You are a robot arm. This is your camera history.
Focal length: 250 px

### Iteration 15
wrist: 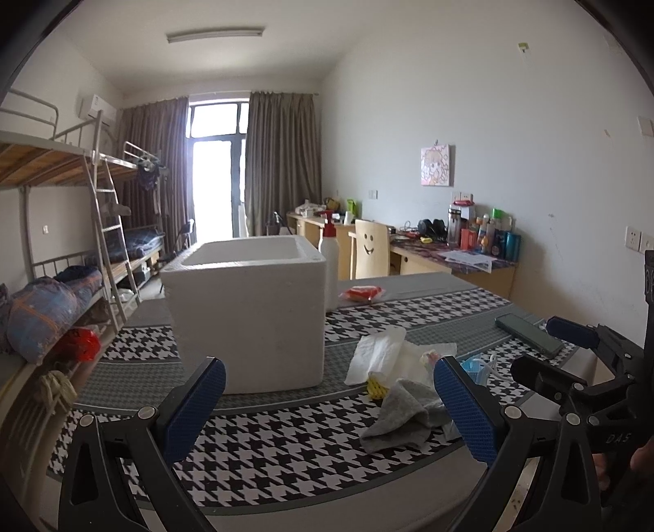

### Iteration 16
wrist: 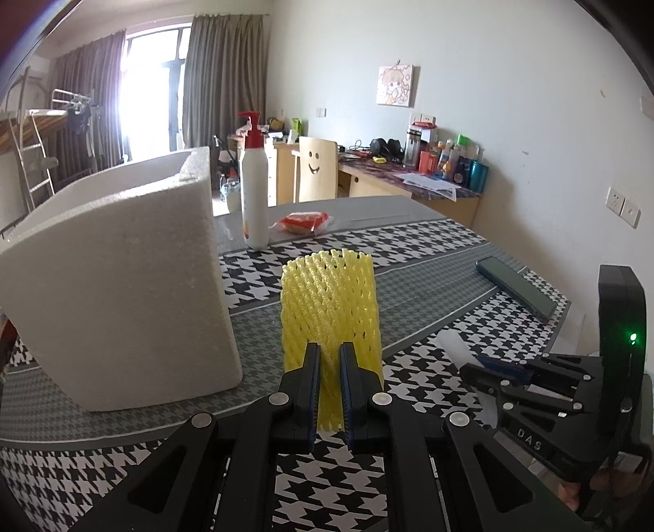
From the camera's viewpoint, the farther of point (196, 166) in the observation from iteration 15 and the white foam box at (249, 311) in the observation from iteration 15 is point (196, 166) in the observation from iteration 15.
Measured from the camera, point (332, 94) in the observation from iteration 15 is 10 feet away.
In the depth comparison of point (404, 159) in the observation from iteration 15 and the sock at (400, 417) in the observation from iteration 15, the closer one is the sock at (400, 417) in the observation from iteration 15.
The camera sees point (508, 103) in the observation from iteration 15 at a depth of 3 feet.
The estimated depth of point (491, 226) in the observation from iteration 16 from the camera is 3 feet.
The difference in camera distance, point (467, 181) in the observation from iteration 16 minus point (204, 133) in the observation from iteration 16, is -5 feet.
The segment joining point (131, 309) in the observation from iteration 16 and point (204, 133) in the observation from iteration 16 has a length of 12 feet.
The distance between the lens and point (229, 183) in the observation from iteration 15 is 11 feet.
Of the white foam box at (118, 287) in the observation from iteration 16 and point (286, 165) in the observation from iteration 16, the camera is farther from point (286, 165) in the observation from iteration 16.
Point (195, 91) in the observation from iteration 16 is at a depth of 7 feet.
